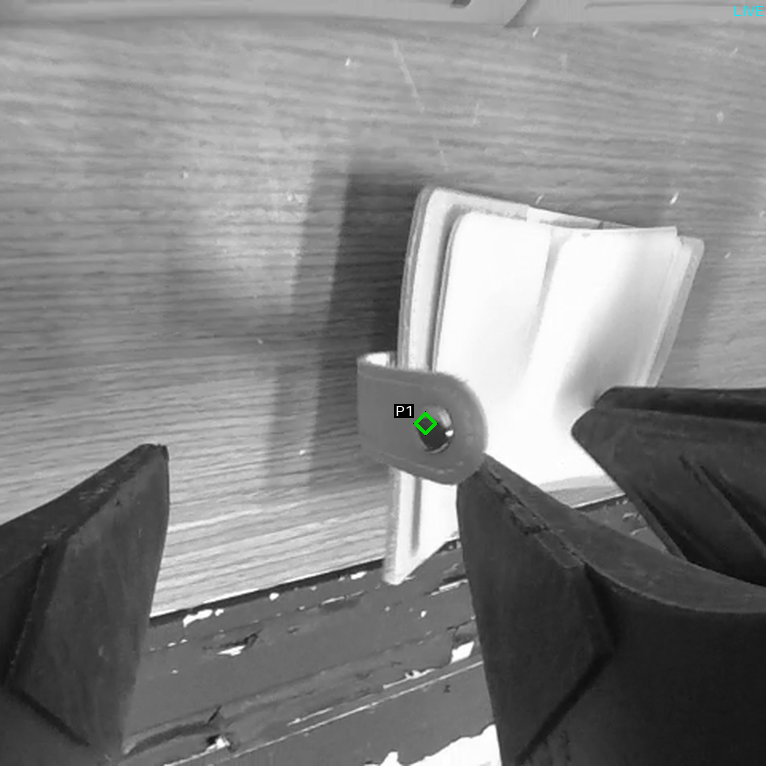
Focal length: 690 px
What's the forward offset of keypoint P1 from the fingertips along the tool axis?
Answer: 0.8 cm
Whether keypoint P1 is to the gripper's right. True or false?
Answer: true
